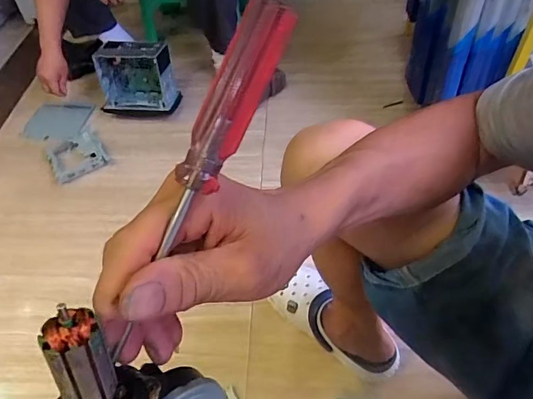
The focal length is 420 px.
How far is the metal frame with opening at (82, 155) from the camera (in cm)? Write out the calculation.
Opposite edges: (51, 169), (103, 143)
Real span ≈ 15.7 cm
Span in pixels = √((103 − 51)² + (169 − 143)²) = 58 px
Depth = focal length × real span / span in pixels = 420 × 15.7 / 58 = 113.7 cm
